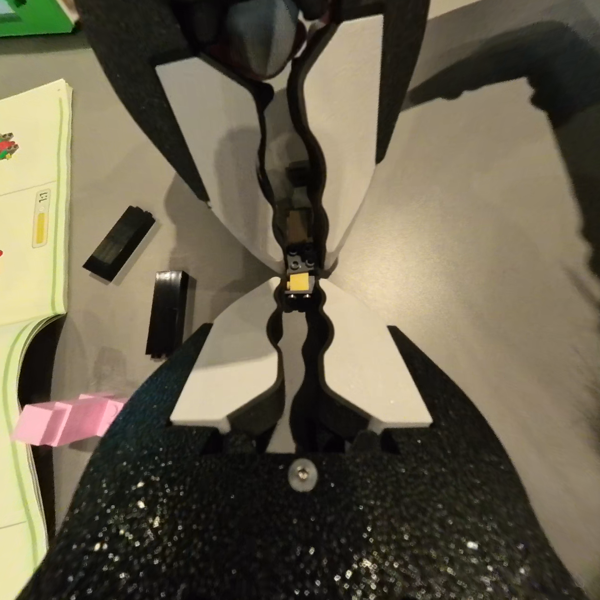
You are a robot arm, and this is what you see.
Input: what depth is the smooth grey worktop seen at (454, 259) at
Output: Approximately 148 mm.
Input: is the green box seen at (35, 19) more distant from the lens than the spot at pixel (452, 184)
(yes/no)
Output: Yes.
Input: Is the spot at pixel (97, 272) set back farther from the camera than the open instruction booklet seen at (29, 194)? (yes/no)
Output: No.
